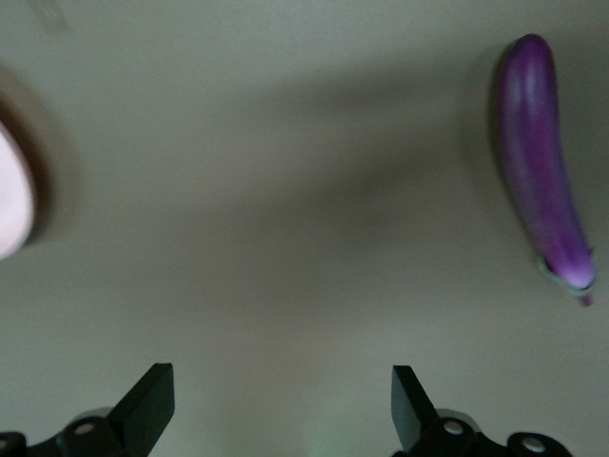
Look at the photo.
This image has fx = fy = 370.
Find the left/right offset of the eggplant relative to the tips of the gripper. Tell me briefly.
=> 189 millimeters right to line up with the eggplant.
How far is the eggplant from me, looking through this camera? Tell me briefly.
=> 272 millimeters, roughly.
